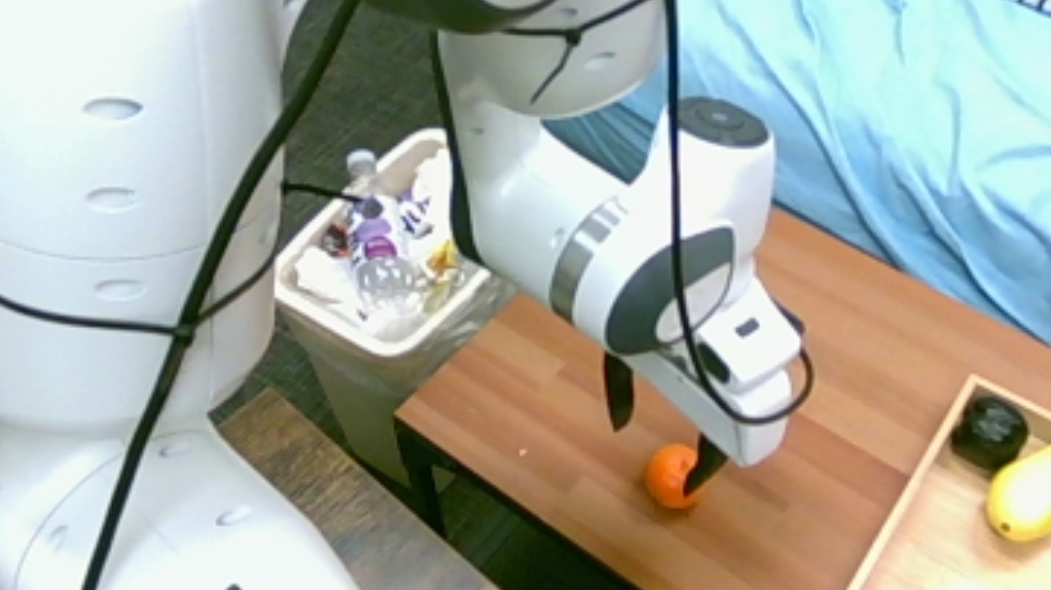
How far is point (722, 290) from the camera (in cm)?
75.5
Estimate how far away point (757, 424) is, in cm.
82.0
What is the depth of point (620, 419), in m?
0.984
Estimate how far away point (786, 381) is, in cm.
82.9
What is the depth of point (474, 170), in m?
0.731
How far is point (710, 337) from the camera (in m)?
0.806
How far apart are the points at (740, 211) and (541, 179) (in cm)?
13.1
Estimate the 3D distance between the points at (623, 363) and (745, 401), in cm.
15.8
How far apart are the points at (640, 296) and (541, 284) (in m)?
0.073
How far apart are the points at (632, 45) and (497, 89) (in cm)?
8.5
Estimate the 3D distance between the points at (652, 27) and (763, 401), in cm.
36.9
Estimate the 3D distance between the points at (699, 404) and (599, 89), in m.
0.385
